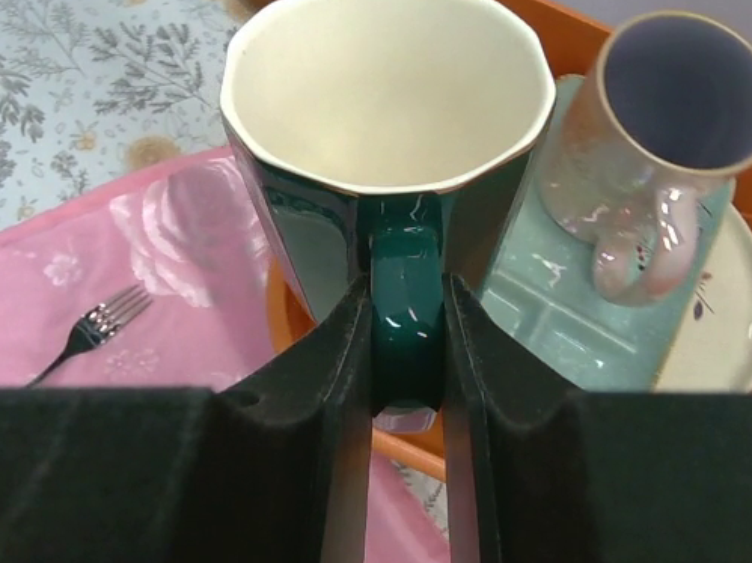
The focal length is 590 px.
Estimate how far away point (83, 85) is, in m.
0.469
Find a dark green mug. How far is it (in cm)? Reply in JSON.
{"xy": [388, 101], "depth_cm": 18.3}
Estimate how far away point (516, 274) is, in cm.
34.7
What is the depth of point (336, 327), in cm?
10.5
